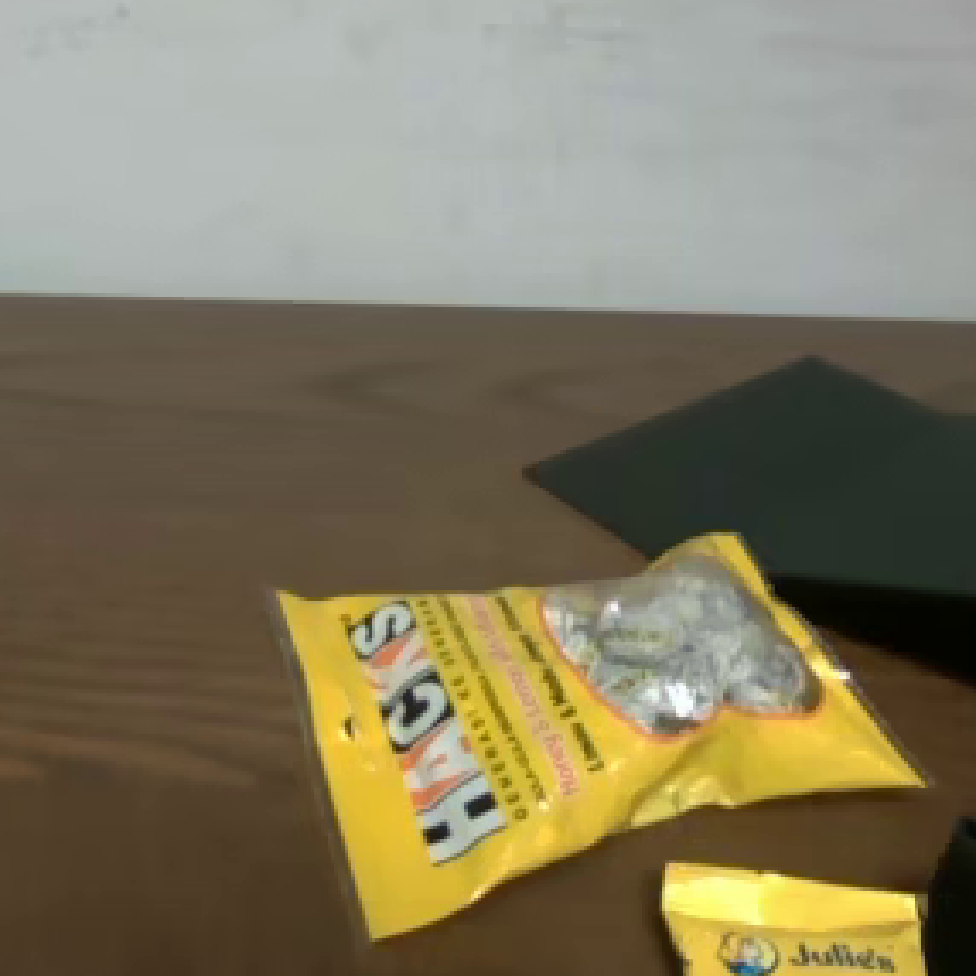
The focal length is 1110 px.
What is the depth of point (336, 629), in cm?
34.0
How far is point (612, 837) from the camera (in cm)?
30.6
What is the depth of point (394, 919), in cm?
26.9
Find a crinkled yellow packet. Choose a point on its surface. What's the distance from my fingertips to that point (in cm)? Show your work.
Where the fingertips would meet: at (401, 867), depth ~ 9.5 cm
Crinkled yellow packet: at (534, 714), depth ~ 30.1 cm
Ahead = object depth - fingertip depth = 30.1 - 9.5 = 20.6 cm
Right of the fingertips ~ 3.4 cm
Down from the fingertips ~ 3.1 cm
Straight-line distance = sqrt(ahead**2 + right**2 + down**2) = sqrt(20.6**2 + 3.4**2 + 3.1**2) = 21.1 cm
